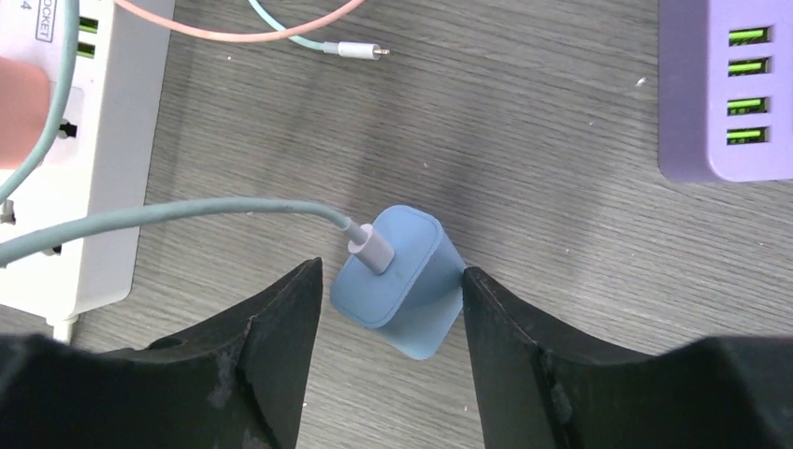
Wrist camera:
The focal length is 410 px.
To approach the plug located at (400, 301) from the side away from the white power strip located at (86, 181), do I come in from the left or right, in the camera view?
1) left
2) right
Answer: 2
If the box drawn around the plug located at (400, 301) is expanded until it covers the white power strip located at (86, 181) too, which vertical edge of the box stays where it was, the right or left one?
1) left
2) right
Answer: 2
Which sideways direction, left or right, would bring the gripper nearer to the pink charger located at (23, 79) as the camera sees it?
1) left
2) right
Answer: 1
Dragging the pink charger located at (23, 79) to the left in the image: away from the centre or toward the centre?
1) away from the centre
2) toward the centre
Answer: 1
